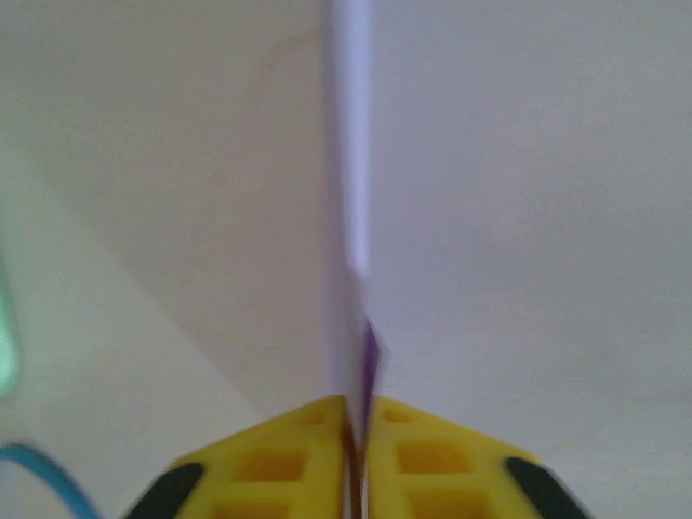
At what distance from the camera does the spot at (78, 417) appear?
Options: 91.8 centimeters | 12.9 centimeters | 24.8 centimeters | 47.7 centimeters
24.8 centimeters
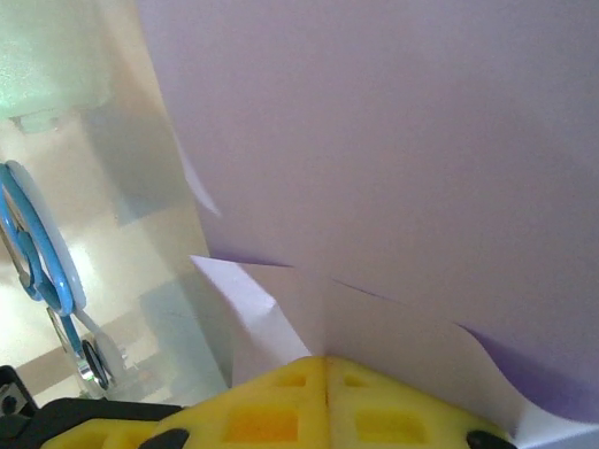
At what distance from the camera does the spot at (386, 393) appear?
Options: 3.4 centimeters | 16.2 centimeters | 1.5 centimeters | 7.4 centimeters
7.4 centimeters
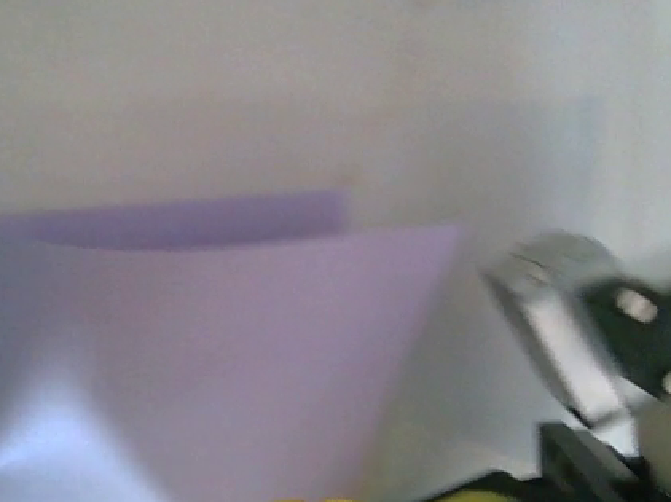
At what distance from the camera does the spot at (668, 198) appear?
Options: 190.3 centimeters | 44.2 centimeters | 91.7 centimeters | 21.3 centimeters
44.2 centimeters
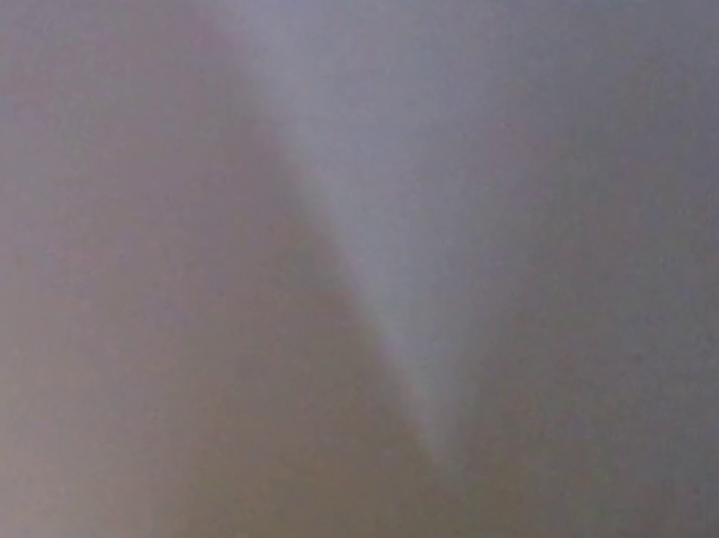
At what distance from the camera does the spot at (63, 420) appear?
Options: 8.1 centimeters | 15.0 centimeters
8.1 centimeters
